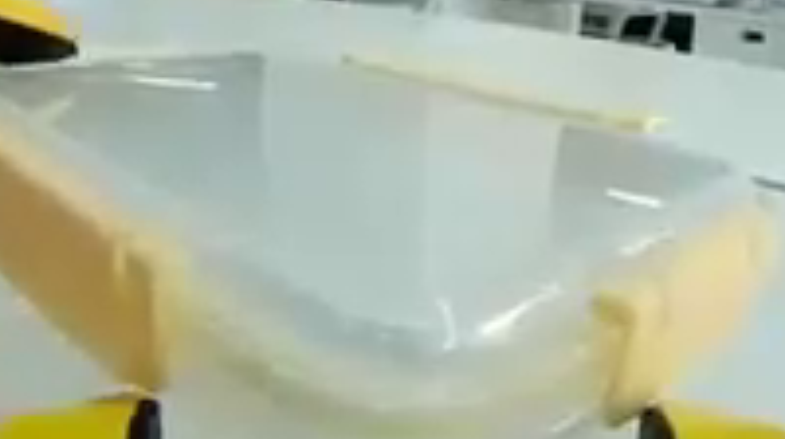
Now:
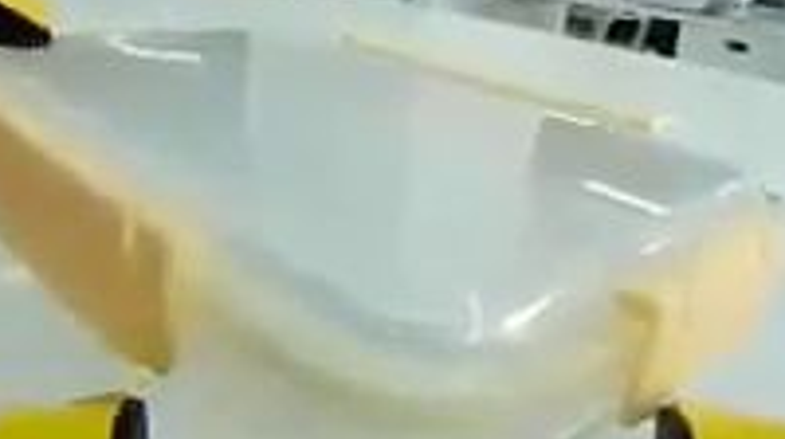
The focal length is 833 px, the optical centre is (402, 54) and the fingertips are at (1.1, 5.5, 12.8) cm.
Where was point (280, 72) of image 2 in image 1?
[287, 91]
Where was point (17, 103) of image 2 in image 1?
[16, 139]
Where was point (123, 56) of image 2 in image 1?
[134, 85]
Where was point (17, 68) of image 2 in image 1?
[19, 104]
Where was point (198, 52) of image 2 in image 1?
[210, 77]
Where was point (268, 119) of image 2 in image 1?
[275, 139]
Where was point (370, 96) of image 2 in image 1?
[365, 110]
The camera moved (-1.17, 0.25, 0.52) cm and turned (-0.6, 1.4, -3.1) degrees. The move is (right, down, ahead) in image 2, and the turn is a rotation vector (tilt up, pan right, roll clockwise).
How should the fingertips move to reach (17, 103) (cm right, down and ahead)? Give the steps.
Same point in image 1: (16, 139)
Lens distortion: too large to triangulate
Depth ≈ 14.1 cm
Right of the camera ≈ -7.1 cm
Down from the camera ≈ 0.9 cm
Offset = (right, down, depth) - fingertips = (-7.1, 0.9, 14.1) - (1.1, 5.5, 12.8) = (-8.2, -4.6, 1.3) cm
Between the fingers? no
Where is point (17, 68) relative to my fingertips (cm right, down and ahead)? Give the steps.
Same point in image 1: (19, 104)
Lens distortion: too large to triangulate
Depth ≈ 16.6 cm
Right of the camera ≈ -8.3 cm
Down from the camera ≈ 0.3 cm
Offset = (right, down, depth) - fingertips = (-8.3, 0.3, 16.6) - (1.1, 5.5, 12.8) = (-9.4, -5.2, 3.8) cm
Between the fingers? no
